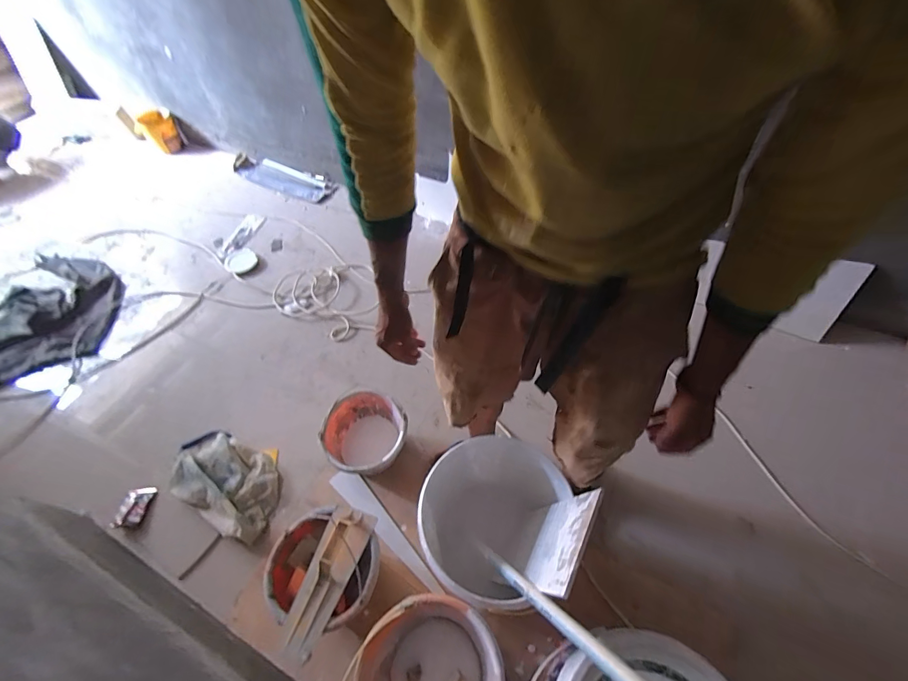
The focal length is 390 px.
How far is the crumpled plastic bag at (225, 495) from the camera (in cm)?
115.5
